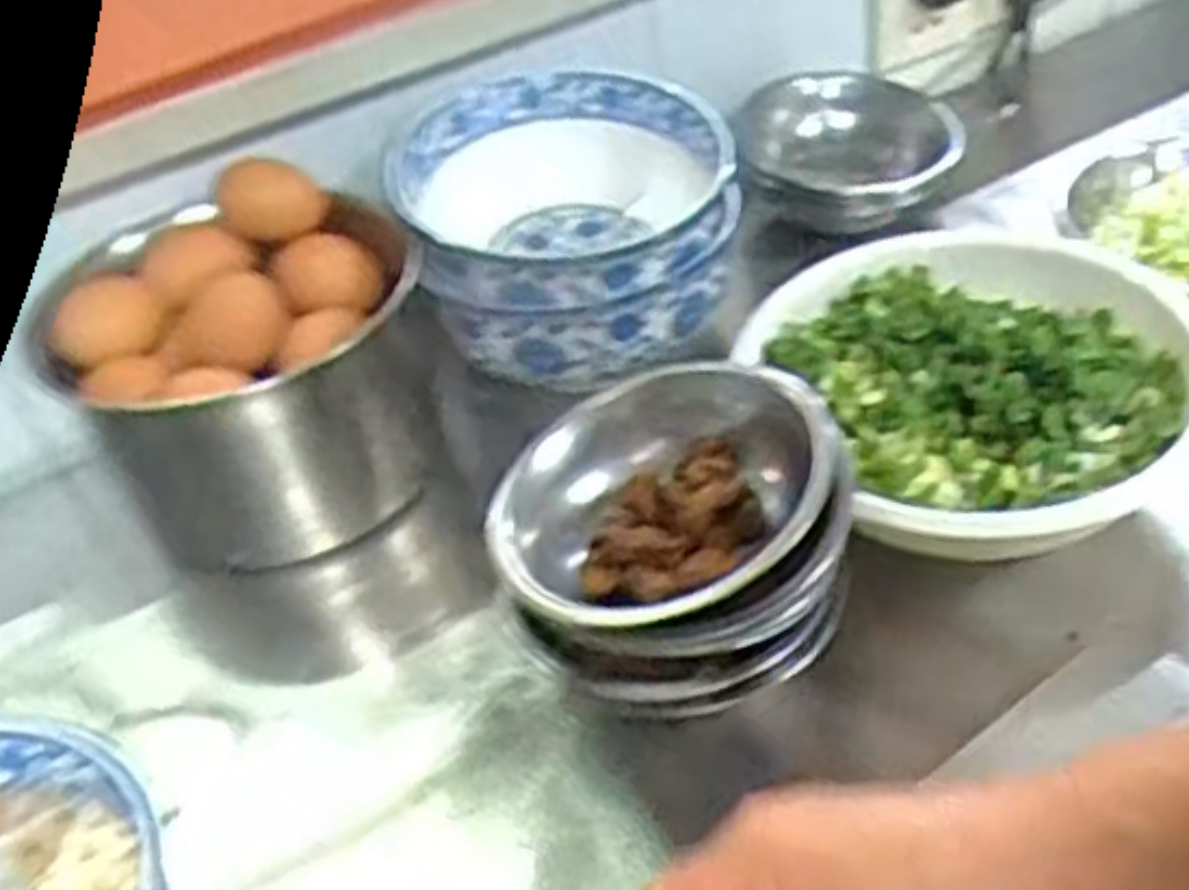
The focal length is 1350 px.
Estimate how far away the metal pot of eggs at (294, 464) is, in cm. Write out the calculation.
Edges: (170, 210), (395, 657)
True size ≈ 25.3 cm
Size in pixels = √((395 − 170)² + (657 − 210)²) = 500 px
Depth = focal length × true size / size in pixels = 1350 × 25.3 / 500 = 68.3 cm
